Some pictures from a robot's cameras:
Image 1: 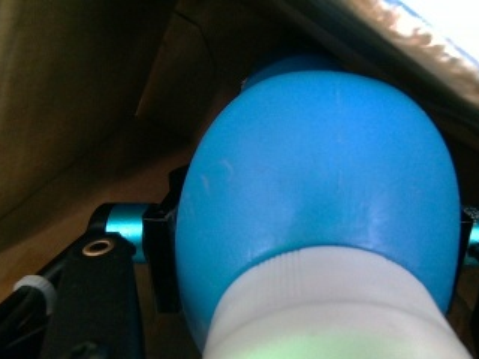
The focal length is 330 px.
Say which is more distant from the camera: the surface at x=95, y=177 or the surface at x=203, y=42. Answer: I think the surface at x=203, y=42.
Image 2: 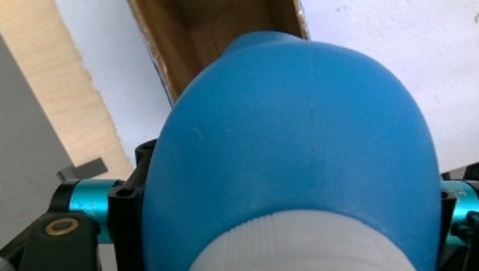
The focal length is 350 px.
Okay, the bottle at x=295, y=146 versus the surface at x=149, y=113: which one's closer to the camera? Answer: The nearer one is the bottle at x=295, y=146.
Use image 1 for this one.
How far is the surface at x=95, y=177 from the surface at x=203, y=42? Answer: ~10.4 centimetres
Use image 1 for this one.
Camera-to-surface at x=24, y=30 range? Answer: I'd say 7.9 centimetres.
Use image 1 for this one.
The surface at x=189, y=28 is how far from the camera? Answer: 19.2 centimetres, roughly.
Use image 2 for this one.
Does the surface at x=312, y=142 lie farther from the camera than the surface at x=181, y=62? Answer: No
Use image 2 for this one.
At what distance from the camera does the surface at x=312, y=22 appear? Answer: Maybe 37.0 centimetres.
